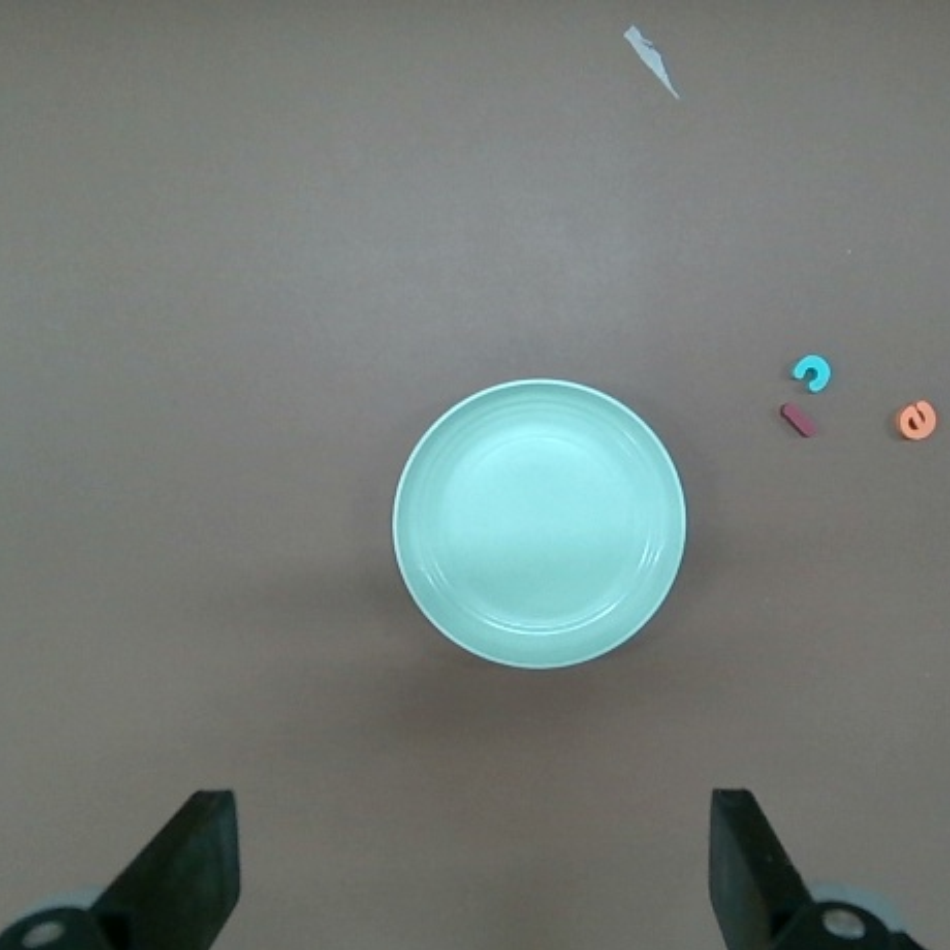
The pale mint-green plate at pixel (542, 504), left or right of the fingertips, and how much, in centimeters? The side-to-side move that centers the gripper on the pale mint-green plate at pixel (542, 504) is 2.0 cm to the right.
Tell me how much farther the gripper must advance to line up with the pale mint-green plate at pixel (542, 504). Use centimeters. The approach-axis offset between the TCP and the pale mint-green plate at pixel (542, 504) is 39.7 cm.
